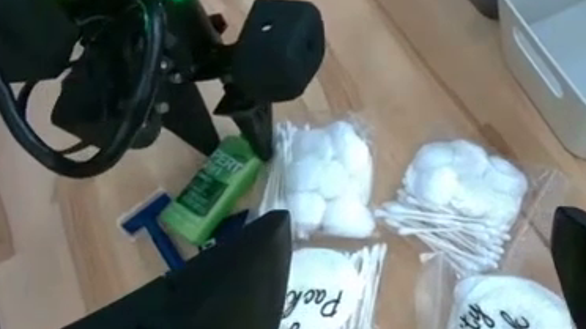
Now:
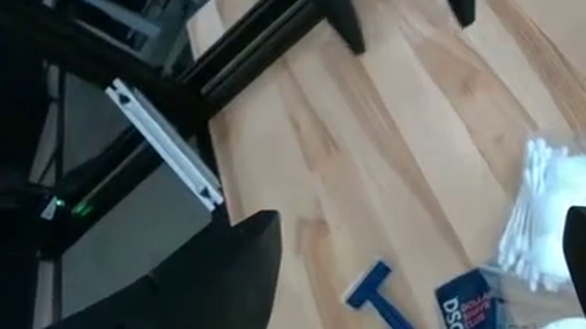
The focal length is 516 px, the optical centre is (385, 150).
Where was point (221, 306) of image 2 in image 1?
on the gripper
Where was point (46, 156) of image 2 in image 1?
out of view
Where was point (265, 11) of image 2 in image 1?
out of view
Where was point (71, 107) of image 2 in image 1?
out of view
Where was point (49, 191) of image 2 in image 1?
out of view
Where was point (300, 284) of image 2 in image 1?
[53, 230]
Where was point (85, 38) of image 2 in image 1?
out of view
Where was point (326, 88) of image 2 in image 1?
hidden
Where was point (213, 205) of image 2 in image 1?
out of view
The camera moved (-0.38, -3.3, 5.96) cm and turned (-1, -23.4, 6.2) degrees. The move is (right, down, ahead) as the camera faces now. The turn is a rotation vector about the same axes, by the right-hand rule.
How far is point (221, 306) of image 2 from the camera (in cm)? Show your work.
Same point in image 1: it moves with the camera, so can't triangulate
Depth ~ 7.5 cm
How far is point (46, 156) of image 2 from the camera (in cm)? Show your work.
Same point in image 1: out of view, so can't triangulate
Depth ~ 269.7 cm
